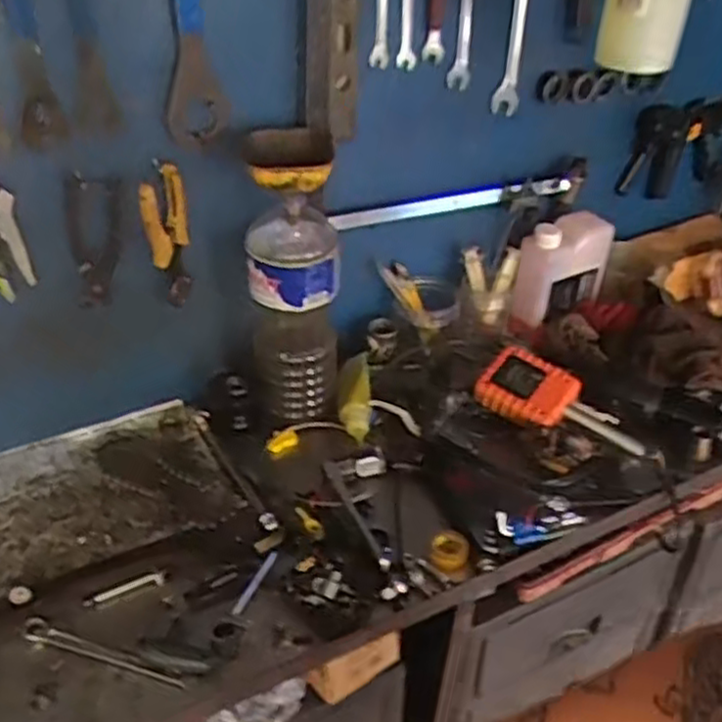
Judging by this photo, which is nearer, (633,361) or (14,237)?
(14,237)

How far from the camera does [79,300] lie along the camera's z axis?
2.691ft

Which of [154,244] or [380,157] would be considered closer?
[154,244]

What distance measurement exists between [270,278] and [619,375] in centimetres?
48.6

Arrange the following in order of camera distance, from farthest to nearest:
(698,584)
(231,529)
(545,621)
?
(698,584) → (545,621) → (231,529)

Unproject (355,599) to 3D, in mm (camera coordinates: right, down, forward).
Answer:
(-5, 233, 737)

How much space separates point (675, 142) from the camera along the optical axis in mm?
1164

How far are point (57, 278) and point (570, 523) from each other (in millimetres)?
607

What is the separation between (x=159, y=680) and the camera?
0.670 meters

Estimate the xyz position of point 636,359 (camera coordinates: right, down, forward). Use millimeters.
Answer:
(368, -2, 1006)

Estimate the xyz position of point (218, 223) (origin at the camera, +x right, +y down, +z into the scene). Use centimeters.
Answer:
(-15.7, -15.2, 83.1)

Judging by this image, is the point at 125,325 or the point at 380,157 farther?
the point at 380,157

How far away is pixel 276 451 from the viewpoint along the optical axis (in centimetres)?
92.7

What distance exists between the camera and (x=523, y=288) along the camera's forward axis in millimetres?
1109

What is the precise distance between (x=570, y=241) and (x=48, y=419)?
0.726m

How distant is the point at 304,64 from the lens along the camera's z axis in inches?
30.87

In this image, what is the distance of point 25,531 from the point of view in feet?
2.625

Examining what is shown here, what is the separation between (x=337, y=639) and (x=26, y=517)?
0.369 m

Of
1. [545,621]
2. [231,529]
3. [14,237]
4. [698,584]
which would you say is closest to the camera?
[14,237]

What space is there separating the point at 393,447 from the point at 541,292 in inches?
14.11

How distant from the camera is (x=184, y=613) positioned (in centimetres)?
72.1

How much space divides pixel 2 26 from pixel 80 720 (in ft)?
1.966

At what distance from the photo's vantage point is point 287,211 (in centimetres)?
81.1
